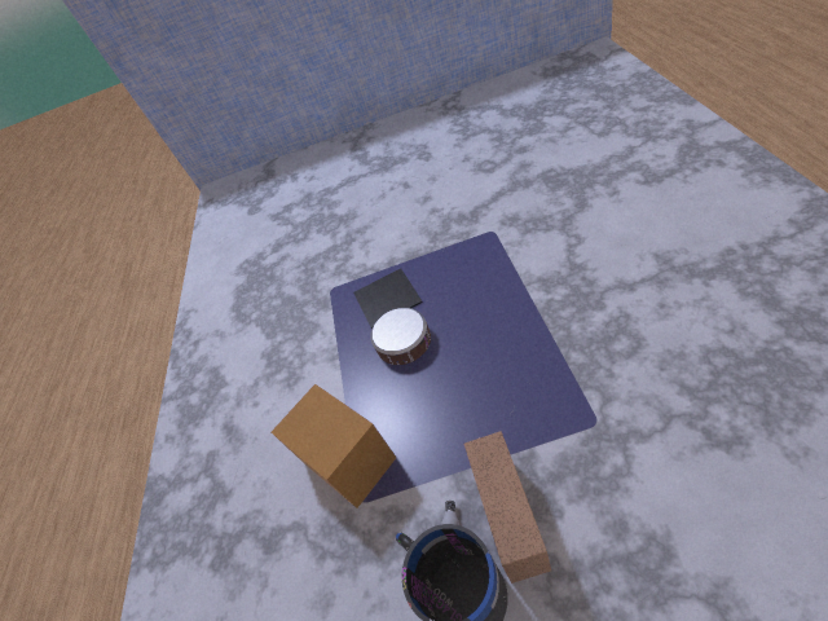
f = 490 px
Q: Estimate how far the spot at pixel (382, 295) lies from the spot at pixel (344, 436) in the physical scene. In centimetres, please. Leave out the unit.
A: 30.5
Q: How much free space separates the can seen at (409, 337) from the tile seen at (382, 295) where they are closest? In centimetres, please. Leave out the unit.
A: 1.3
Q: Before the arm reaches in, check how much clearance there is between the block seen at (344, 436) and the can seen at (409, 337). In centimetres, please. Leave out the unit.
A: 10.0
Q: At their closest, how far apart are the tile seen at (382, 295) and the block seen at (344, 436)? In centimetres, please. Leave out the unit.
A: 15.5
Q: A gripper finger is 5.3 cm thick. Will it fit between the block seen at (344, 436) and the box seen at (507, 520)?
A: yes
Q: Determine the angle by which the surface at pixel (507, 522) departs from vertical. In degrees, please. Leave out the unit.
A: 90
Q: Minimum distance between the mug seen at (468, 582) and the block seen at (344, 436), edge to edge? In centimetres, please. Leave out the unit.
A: 8.7
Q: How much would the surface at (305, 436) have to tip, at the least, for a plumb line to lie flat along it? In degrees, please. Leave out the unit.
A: 90
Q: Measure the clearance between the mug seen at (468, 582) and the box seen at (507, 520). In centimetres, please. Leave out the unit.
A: 0.6
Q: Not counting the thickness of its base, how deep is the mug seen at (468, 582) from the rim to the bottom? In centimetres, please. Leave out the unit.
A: 9.2
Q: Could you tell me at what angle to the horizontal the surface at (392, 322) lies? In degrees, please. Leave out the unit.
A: 0
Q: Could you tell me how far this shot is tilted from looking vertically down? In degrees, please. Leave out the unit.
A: 43
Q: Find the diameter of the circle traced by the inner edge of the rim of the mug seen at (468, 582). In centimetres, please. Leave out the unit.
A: 7.4
